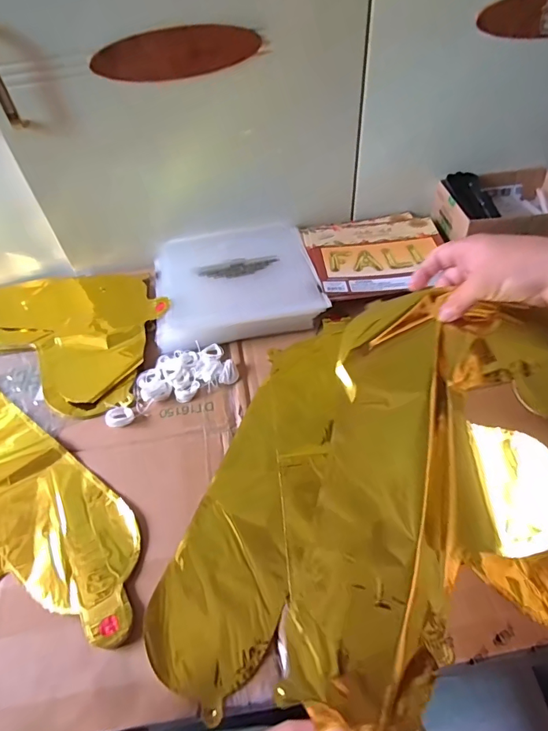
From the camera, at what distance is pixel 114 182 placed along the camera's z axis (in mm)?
657

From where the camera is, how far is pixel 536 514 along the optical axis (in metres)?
0.319

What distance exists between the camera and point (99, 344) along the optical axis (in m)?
0.587

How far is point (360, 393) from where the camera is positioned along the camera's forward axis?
1.305 ft

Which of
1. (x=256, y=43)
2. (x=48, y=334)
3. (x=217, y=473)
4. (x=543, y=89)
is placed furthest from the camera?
(x=543, y=89)

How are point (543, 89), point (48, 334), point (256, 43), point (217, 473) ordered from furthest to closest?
point (543, 89) → point (48, 334) → point (256, 43) → point (217, 473)

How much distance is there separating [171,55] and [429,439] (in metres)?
0.517

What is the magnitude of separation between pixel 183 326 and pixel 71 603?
1.051ft

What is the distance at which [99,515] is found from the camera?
1.440 feet

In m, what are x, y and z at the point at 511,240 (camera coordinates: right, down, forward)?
(0.195, -0.102, 0.357)

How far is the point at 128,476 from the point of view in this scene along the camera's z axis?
0.468 metres

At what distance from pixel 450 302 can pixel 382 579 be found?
0.245 meters

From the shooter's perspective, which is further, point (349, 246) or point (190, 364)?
point (349, 246)

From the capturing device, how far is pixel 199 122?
0.678m

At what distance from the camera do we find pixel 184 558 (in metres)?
0.407

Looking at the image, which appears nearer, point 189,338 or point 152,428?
point 152,428

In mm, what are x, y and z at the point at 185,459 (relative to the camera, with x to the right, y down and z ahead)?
(-98, 103, 479)

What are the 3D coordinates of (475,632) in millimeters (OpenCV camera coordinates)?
(169, 225, 365)

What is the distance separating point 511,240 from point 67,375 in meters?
0.511

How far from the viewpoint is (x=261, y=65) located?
659 mm

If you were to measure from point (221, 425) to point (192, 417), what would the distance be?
38mm

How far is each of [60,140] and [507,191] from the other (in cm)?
68.2

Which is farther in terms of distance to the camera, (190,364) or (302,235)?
(302,235)
